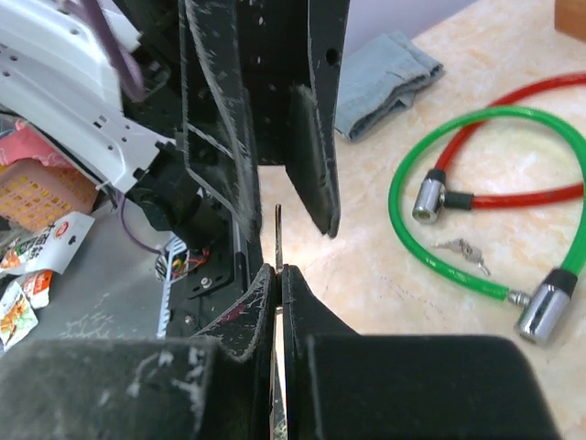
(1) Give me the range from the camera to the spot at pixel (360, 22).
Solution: 0.640 meters
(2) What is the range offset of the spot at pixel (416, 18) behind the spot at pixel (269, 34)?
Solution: 0.478 meters
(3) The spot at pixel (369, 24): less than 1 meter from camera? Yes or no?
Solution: Yes
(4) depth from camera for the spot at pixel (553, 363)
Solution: 0.247 meters
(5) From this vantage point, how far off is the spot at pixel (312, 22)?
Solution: 0.157 meters
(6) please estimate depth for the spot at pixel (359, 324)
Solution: 0.338 meters
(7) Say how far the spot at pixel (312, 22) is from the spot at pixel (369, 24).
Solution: 0.571 meters
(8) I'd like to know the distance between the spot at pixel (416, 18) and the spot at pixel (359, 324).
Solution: 0.584 meters
